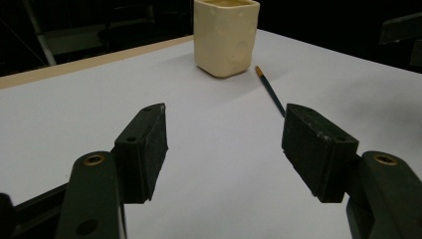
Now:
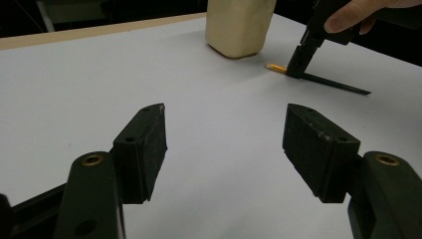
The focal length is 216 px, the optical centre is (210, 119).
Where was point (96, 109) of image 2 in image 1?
[91, 139]
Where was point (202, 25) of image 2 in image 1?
[191, 48]
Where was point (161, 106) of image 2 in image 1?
on the gripper
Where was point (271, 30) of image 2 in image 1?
[258, 46]
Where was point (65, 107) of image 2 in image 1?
[62, 139]
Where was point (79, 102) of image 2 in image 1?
[75, 133]
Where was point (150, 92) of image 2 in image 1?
hidden
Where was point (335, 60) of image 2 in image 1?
[322, 70]
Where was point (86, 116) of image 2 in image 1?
[82, 146]
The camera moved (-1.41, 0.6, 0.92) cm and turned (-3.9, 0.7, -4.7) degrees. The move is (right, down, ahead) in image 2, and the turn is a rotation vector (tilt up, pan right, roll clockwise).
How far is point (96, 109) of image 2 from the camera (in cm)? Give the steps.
Match in image 1: (91, 139)
Lens distortion: small
Corrected for the turn = (91, 139) rotated by (3.9, -0.7, 4.7) degrees = (87, 114)
Parallax in x = 87 - 96 = -9 px, too small to triangulate
Estimated depth ≈ 22.7 cm
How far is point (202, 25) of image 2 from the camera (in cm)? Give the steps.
Match in image 1: (191, 48)
Lens distortion: small
Corrected for the turn = (191, 48) rotated by (3.9, -0.7, 4.7) degrees = (194, 30)
Parallax in x = 194 - 202 = -8 px, too small to triangulate
Estimated depth ≈ 45.0 cm
